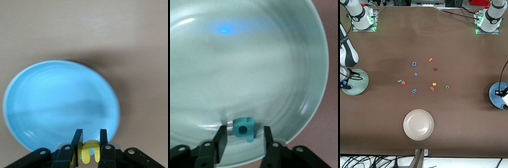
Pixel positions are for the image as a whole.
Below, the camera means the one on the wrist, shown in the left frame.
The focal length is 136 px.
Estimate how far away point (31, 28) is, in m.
0.211
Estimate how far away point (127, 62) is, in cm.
23.2
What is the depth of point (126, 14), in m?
0.209
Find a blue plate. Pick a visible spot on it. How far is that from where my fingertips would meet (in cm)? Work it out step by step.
Where the fingertips would meet: at (90, 136), depth: about 16.4 cm
Blue plate: at (56, 105), depth: about 24.8 cm
Ahead = object depth - fingertip depth = 24.8 - 16.4 = 8.4 cm
Right of the fingertips: about -6.7 cm
Down from the fingertips: about -2.6 cm
Distance = sqrt(ahead^2 + right^2 + down^2) = sqrt(8.4^2 + (-6.7)^2 + (-2.6)^2) = 11.1 cm
